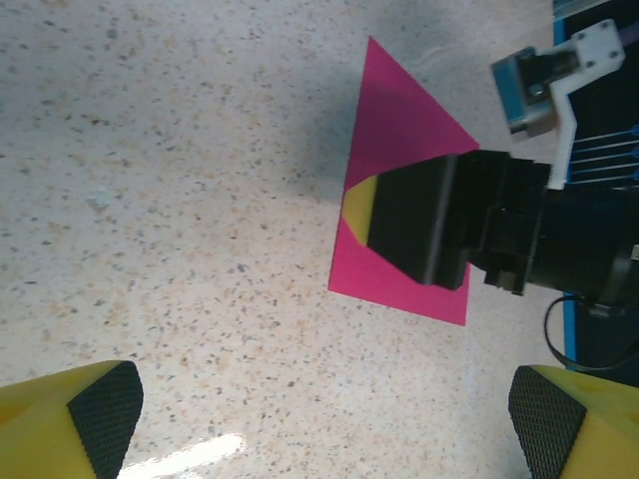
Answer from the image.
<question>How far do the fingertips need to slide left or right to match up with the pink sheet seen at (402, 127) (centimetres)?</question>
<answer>Right: 6.1 centimetres</answer>
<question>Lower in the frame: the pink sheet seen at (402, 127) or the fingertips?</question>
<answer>The fingertips</answer>
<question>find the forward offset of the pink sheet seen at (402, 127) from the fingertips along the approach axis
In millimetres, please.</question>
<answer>Approximately 251 millimetres</answer>
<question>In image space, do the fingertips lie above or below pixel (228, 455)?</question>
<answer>Above</answer>
